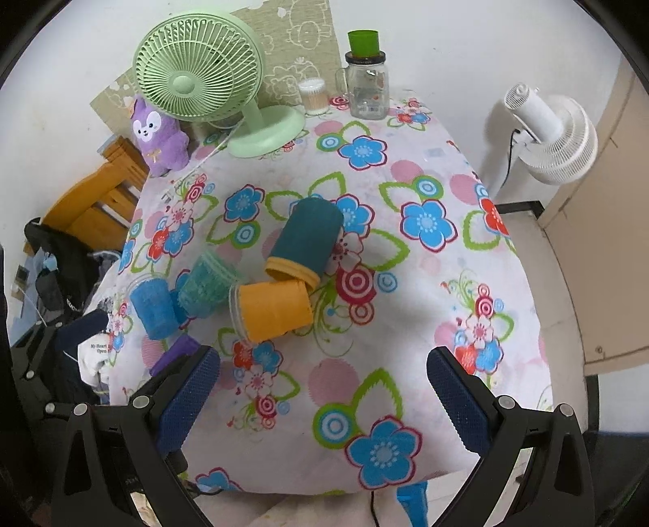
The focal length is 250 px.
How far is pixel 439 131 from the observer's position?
0.38 meters

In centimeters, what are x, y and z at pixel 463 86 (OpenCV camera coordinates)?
(37.7, -51.1, 43.7)

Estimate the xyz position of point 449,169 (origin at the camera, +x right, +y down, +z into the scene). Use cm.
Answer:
(20.9, -17.8, 34.6)

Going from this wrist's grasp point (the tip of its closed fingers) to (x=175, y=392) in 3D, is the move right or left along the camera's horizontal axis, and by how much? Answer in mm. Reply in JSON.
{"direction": "left", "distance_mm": 54}

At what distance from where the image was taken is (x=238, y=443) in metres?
0.25

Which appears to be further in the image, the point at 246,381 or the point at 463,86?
the point at 463,86

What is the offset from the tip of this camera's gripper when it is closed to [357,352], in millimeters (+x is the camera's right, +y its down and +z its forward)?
(38, 49, 145)

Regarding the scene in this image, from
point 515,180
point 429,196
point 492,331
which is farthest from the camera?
point 515,180

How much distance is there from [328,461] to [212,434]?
157 millimetres

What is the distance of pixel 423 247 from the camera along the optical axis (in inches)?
12.02

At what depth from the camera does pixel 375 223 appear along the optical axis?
33.1 centimetres

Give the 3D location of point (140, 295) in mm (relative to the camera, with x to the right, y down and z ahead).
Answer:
(-260, 26, 286)

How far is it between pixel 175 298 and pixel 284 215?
219 millimetres

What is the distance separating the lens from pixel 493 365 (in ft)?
0.77

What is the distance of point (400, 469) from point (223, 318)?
0.974 feet

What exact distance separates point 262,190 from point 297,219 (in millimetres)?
144

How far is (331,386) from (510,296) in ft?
0.83

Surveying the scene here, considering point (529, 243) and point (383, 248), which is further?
point (529, 243)

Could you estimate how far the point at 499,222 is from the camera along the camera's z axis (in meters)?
0.30

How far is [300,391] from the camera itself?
26.8 cm

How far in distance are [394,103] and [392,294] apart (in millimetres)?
438

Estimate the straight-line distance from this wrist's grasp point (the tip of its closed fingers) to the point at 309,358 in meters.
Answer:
0.16

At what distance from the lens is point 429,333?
265 millimetres

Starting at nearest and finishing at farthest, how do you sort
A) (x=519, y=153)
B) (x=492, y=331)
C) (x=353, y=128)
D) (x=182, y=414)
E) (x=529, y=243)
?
1. (x=182, y=414)
2. (x=492, y=331)
3. (x=353, y=128)
4. (x=519, y=153)
5. (x=529, y=243)

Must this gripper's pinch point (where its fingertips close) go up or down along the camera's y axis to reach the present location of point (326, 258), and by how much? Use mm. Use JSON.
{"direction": "up", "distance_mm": 59}

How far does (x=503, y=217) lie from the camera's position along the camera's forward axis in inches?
41.28

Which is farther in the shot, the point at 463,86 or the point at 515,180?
the point at 515,180
